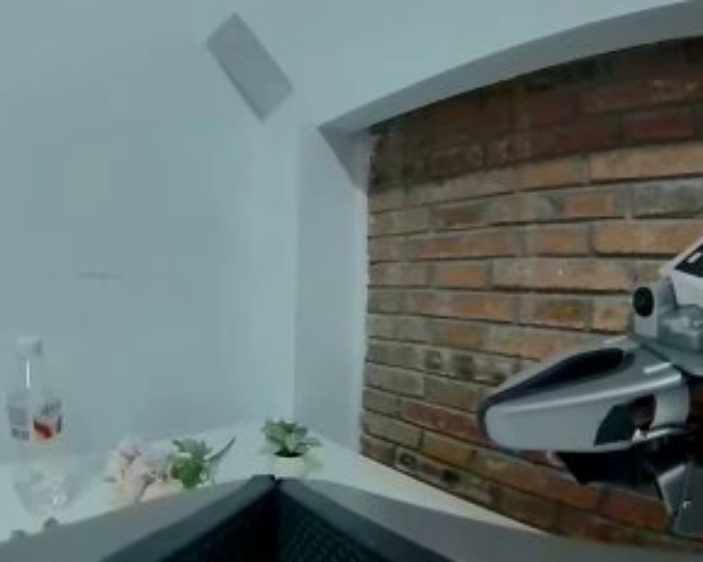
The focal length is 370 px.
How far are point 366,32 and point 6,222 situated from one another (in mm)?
770

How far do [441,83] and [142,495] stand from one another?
77.9 centimetres

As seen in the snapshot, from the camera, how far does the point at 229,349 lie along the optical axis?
2.553 ft

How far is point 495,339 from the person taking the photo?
661 millimetres

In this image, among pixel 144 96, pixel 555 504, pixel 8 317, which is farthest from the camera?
pixel 144 96

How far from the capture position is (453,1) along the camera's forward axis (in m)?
0.551

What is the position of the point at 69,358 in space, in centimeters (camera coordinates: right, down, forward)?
(-50.3, 13.9, 52.3)

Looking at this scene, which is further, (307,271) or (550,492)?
(307,271)

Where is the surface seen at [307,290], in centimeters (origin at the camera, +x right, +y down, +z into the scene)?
(-9.1, 2.0, 76.6)

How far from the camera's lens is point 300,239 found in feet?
2.470

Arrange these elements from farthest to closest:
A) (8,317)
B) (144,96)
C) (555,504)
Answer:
(144,96) → (555,504) → (8,317)

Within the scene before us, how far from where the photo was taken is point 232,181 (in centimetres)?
79.7

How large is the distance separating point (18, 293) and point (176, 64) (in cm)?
58.8

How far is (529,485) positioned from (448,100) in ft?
2.460

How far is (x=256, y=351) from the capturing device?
0.813 m

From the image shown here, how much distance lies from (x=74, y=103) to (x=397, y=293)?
771 mm

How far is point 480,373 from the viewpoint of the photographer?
0.674 meters

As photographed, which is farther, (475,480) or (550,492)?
(475,480)

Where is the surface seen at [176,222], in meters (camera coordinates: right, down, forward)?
(-0.357, -0.127, 0.693)

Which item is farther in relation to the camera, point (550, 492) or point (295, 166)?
point (295, 166)

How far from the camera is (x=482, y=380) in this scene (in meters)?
0.670

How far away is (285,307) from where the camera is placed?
76.0cm

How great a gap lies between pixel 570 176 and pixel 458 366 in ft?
1.281
